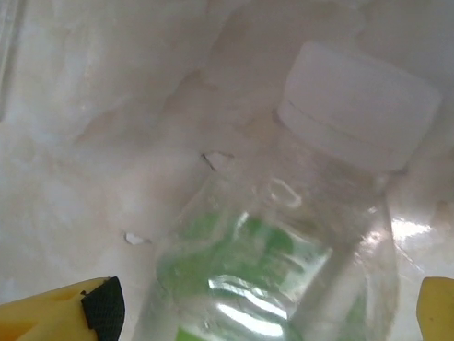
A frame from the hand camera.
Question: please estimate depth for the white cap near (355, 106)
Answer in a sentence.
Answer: The camera is separated from the white cap near (355, 106) by 11.0 centimeters.

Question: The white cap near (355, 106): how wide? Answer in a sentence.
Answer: The width of the white cap near (355, 106) is 4.5 centimeters.

